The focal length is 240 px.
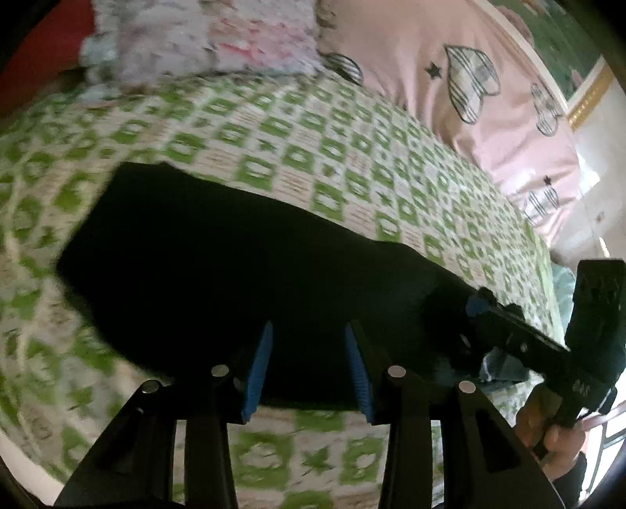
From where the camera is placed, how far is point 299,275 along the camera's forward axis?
0.552 feet

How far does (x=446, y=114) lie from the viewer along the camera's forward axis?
0.42 m

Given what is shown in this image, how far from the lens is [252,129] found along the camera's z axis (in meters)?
0.25

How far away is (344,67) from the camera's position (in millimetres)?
384

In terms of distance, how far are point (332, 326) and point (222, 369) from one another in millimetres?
99

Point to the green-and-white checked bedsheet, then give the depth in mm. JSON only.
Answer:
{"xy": [313, 136], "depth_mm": 290}

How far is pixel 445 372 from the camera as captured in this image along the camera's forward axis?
188 mm

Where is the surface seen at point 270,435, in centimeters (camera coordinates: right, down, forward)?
(-2.4, 11.1, 12.5)

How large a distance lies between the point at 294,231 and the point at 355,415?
148mm

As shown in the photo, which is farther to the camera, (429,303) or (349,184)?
(349,184)

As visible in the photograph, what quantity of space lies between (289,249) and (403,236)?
169 millimetres

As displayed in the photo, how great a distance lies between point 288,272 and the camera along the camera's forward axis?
0.17 m

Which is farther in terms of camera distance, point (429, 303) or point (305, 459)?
point (429, 303)

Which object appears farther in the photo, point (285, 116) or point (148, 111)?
point (285, 116)

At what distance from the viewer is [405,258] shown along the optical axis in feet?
0.72

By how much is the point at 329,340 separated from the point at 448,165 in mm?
504

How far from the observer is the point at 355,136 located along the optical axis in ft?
1.08

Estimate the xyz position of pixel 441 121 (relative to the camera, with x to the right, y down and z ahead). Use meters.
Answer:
(0.322, -0.340, 0.442)
